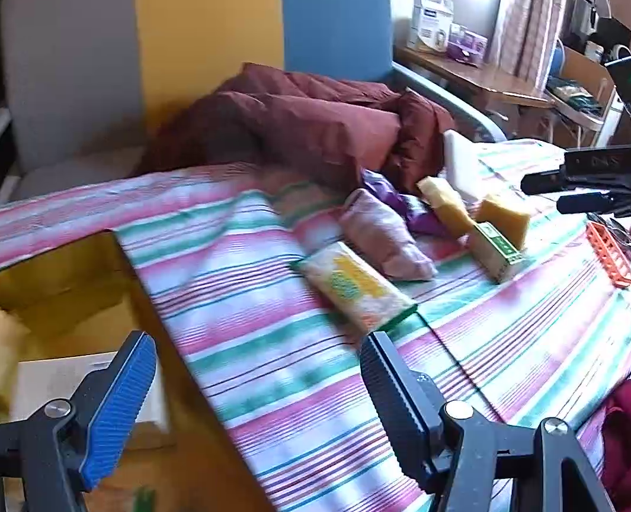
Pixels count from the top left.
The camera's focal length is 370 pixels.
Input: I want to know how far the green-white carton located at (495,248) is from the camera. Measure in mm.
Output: Approx. 357 millimeters.
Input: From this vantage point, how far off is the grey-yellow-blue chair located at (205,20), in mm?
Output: Approx. 693 millimeters.
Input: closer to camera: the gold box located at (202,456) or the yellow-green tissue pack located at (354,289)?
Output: The gold box.
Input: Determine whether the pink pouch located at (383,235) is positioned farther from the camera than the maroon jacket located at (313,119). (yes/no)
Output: No.
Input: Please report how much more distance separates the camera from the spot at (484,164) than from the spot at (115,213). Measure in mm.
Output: Approx. 208 millimeters.
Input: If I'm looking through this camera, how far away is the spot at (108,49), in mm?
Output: Approx. 632 millimeters.
